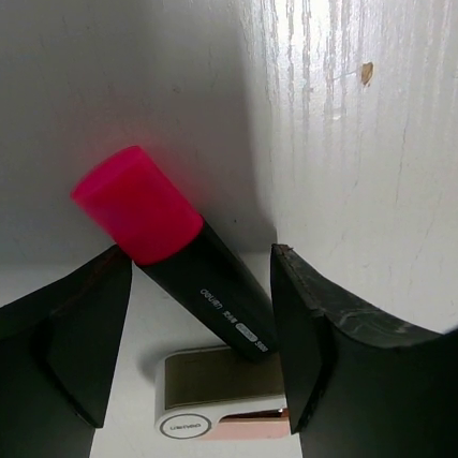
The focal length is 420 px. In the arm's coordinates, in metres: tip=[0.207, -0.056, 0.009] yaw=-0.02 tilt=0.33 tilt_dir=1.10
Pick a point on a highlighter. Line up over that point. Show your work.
Highlighter: at (126, 194)
Going straight down, the gripper lands at: (198, 252)
Error right in the image ≈ -0.022 m
Error up in the image ≈ 0.033 m
Image right, in the arm's axes = (cos(yaw), sin(yaw)) = (cos(-0.02), sin(-0.02)) = (1.000, -0.020)
Image up, in the arm's axes = (-sin(yaw), cos(yaw)) = (0.020, 1.000)
Move = error right * image right + error up * image up = -0.022 * (1.000, -0.020) + 0.033 * (0.020, 1.000) = (-0.021, 0.033) m
Target = tip + move = (0.207, -0.056) + (-0.021, 0.033) = (0.186, -0.023) m
Distance to move = sqrt((-0.021)^2 + 0.033^2) = 0.039 m
Lined up before the move (within 0.02 m)? 0.039 >= 0.02, so no
